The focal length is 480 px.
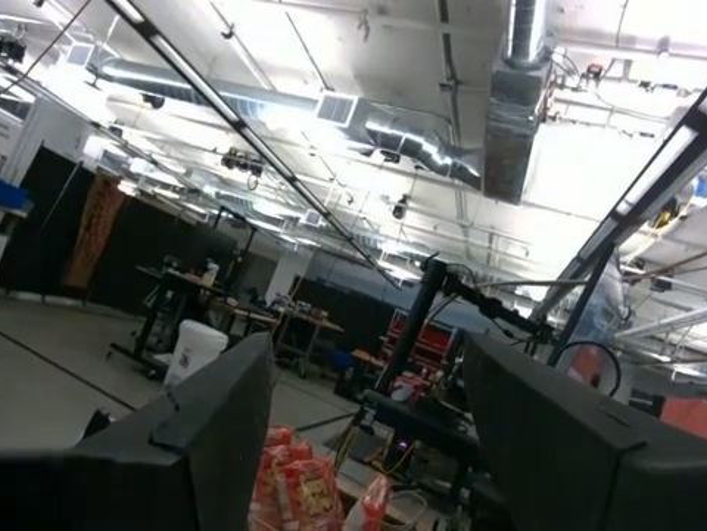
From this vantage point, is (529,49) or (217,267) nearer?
(529,49)

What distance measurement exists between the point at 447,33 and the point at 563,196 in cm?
166.6

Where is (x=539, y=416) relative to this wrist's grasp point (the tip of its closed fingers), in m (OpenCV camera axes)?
(0.025, 0.004, -0.034)

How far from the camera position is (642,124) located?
111.12 inches

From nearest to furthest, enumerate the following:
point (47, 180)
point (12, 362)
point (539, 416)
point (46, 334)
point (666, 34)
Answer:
1. point (539, 416)
2. point (666, 34)
3. point (12, 362)
4. point (46, 334)
5. point (47, 180)

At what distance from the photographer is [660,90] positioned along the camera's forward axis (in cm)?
256.3

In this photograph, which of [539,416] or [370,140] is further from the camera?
[370,140]

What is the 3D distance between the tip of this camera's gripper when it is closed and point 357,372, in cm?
567.6

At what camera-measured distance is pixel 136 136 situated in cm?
541.3

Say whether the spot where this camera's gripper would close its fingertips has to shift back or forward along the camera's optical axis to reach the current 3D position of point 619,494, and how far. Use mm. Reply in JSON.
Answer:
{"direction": "back", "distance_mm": 50}

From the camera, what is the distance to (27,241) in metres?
4.71

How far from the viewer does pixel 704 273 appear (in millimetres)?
4162

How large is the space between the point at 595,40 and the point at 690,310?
9.985ft

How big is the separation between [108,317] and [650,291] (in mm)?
5754

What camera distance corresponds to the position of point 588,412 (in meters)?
0.07

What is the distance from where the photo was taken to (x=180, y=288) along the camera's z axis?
4.39m

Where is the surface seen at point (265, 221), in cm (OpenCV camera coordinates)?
(-105.7, -52.0, 569.5)

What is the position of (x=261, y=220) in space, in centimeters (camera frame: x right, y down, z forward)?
(-111.1, -53.9, 569.9)

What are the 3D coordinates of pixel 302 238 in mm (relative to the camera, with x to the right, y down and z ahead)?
(-617, -326, 5732)

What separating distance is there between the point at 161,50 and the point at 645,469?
3363 mm

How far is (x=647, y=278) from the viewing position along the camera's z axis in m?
4.35

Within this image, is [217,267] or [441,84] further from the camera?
[217,267]

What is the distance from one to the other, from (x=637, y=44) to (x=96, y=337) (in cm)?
492.7

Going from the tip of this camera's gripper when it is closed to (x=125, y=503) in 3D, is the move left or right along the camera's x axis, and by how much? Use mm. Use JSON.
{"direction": "left", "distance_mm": 26}

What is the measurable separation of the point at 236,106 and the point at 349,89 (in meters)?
1.05

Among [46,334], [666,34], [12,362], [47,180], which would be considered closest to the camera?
[666,34]

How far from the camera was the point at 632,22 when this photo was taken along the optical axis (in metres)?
2.31
